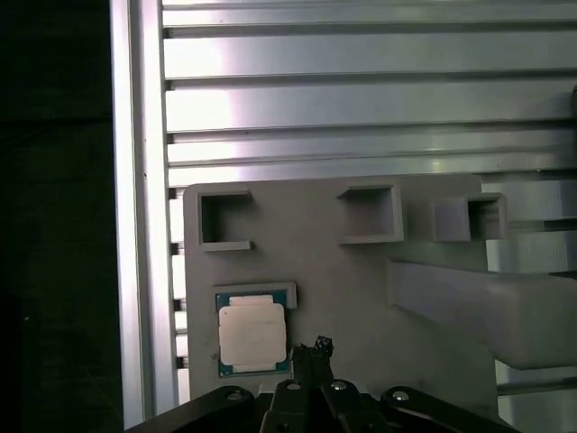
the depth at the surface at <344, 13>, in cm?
That's 27.1 cm.
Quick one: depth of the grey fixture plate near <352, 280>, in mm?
Roughly 254 mm.
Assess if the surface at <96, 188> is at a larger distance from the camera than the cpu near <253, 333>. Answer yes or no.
yes
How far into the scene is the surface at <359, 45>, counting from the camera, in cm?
Roughly 27.0 cm.
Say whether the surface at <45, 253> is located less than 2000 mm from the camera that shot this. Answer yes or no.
yes
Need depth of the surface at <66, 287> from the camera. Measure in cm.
About 104.0 cm from the camera.
